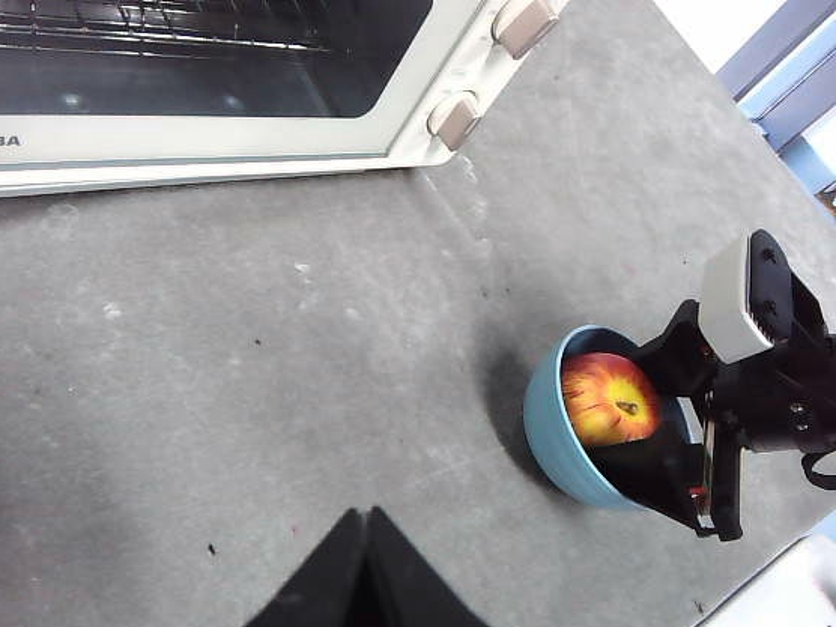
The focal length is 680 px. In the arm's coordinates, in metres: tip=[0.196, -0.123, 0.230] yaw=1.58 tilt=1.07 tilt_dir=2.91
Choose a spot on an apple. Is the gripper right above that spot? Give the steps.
Apple: pixel (611, 400)
Where the gripper would land: below the picture
Error right in the picture ≈ 0.219 m
Error up in the picture ≈ 0.178 m
Picture right, in the arm's axes = (cos(yaw), sin(yaw)) = (cos(1.58), sin(1.58)) = (-0.009, 1.000)
Picture up, in the arm's axes = (-sin(yaw), cos(yaw)) = (-1.000, -0.009)
Move = error right × picture right + error up × picture up = 0.219 × (-0.009, 1.000) + 0.178 × (-1.000, -0.009) = (-0.180, 0.217) m
New position = tip + move = (0.196, -0.123) + (-0.180, 0.217) = (0.016, 0.094) m
Distance to move = √((-0.180)² + 0.217²) = 0.282 m
Lined up (within 0.02 m)? 0.282 ≥ 0.02, so no
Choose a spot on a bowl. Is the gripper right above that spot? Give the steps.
Bowl: pixel (546, 423)
Where the gripper would land: below the picture
Error right in the picture ≈ 0.181 m
Error up in the picture ≈ 0.161 m
Picture right, in the arm's axes = (cos(yaw), sin(yaw)) = (cos(1.58), sin(1.58)) = (-0.009, 1.000)
Picture up, in the arm's axes = (-sin(yaw), cos(yaw)) = (-1.000, -0.009)
Move = error right × picture right + error up × picture up = 0.181 × (-0.009, 1.000) + 0.161 × (-1.000, -0.009) = (-0.163, 0.180) m
New position = tip + move = (0.196, -0.123) + (-0.163, 0.180) = (0.033, 0.057) m
Distance to move = √((-0.163)² + 0.180²) = 0.243 m
Lined up (within 0.02 m)? 0.243 ≥ 0.02, so no
